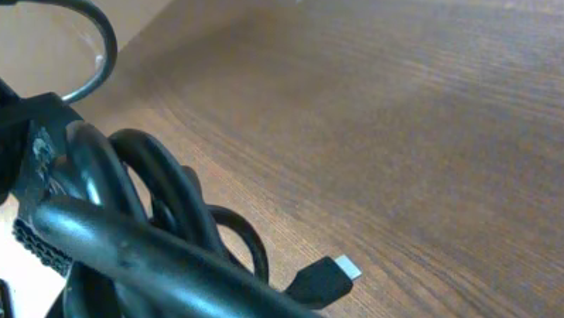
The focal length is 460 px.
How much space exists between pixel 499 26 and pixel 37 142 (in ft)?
1.387

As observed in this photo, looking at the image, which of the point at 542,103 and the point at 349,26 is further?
the point at 349,26

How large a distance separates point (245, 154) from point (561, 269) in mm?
305

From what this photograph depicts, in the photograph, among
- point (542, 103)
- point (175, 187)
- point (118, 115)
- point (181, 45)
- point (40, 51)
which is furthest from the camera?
point (40, 51)

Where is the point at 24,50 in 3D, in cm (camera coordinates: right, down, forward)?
(-47.5, -20.2, 80.5)

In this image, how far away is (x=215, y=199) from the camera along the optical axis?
47.8cm

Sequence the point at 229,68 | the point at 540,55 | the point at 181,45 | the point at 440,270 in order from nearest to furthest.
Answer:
the point at 440,270 → the point at 540,55 → the point at 229,68 → the point at 181,45

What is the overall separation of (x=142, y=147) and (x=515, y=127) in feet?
1.128

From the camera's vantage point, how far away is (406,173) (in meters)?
0.388

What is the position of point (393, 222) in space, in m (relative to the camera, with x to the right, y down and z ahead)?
(0.084, 0.049, 0.363)

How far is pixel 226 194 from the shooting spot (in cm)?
47.4

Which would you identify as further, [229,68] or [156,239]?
[229,68]

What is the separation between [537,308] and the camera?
28.0 cm

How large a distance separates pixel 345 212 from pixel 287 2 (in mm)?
400

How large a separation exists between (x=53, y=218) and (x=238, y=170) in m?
0.424

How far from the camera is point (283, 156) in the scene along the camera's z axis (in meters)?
0.471

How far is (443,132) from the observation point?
0.397 metres

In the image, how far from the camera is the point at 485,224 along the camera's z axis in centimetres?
32.9

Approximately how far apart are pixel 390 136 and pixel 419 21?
157mm

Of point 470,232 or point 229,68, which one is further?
point 229,68

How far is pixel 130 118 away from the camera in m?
0.696

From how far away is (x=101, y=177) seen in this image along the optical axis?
0.081 metres

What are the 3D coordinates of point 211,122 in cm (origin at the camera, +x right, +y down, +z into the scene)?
(-9.1, -4.6, 57.8)
